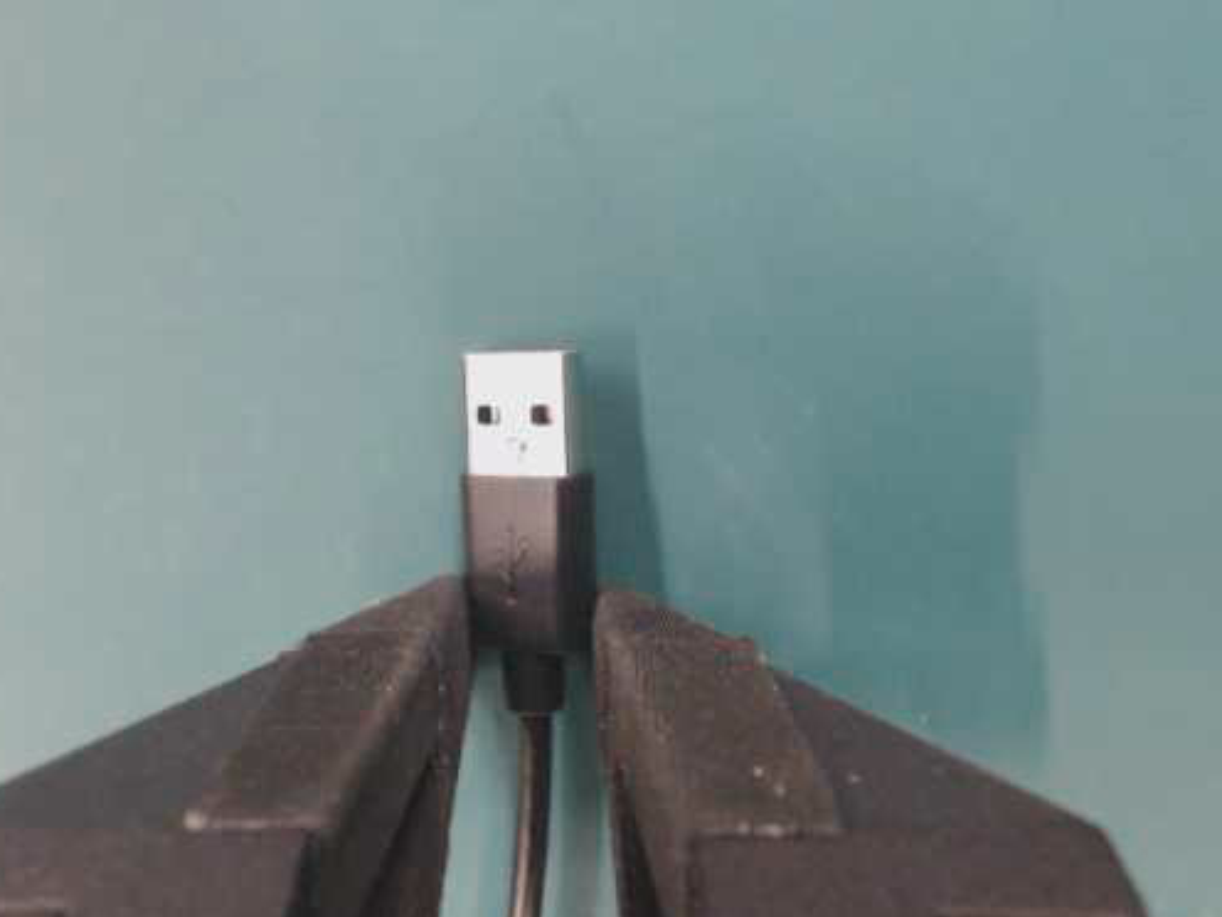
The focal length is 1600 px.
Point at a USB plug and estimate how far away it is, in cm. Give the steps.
Pixel: (523, 469)
Opposite edges: (524, 351), (532, 654)
Apparent span = √((532 − 524)² + (654 − 351)²) = 303 px
True span ≈ 3.3 cm
Distance from the camera = focal length × true span ÷ apparent span = 1600 × 3.3 ÷ 303 = 17.4 cm
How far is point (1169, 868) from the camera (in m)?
0.178
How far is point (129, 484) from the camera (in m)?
0.186
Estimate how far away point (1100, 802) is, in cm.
17.8
